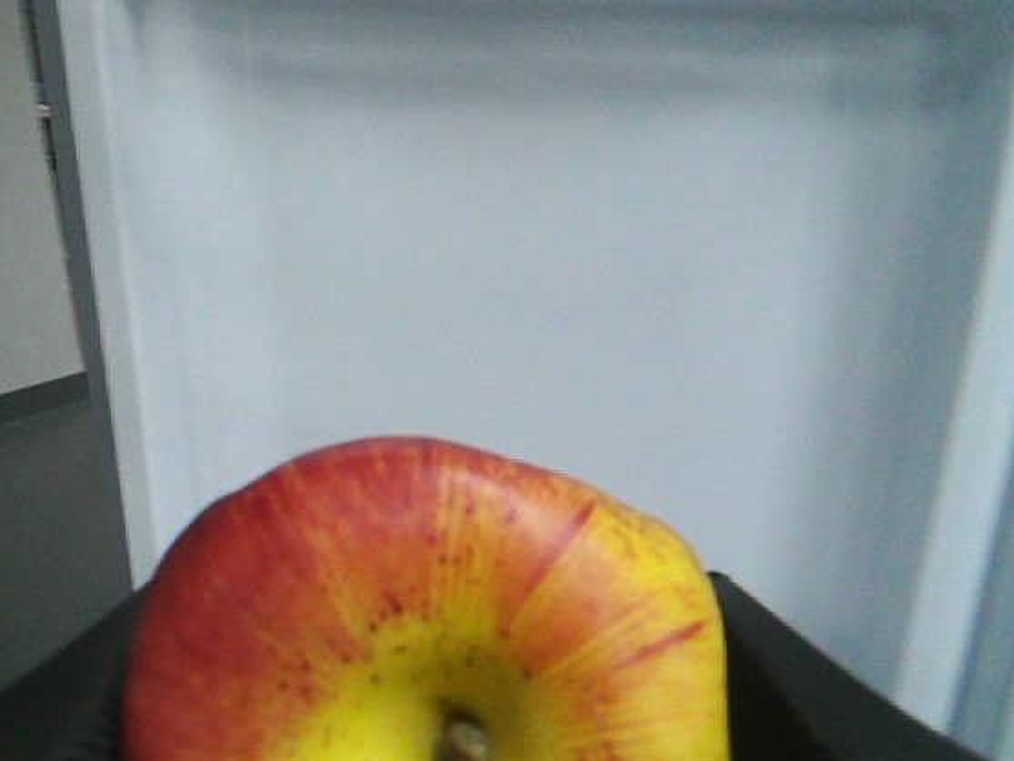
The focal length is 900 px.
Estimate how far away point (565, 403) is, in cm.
36.5
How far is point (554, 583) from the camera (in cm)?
8.6
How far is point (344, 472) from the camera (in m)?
0.090
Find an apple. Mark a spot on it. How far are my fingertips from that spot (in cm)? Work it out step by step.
Where the fingertips would meet: pixel (452, 628), depth ≈ 12.0 cm
Apple: pixel (421, 656), depth ≈ 8.3 cm
Ahead = object depth - fingertip depth = 8.3 - 12.0 = -3.7 cm
Right of the fingertips ≈ -0.3 cm
Down from the fingertips ≈ -0.7 cm
Straight-line distance = sqrt(ahead^2 + right^2 + down^2) = sqrt((-3.7)^2 + (-0.3)^2 + (-0.7)^2) = 3.8 cm
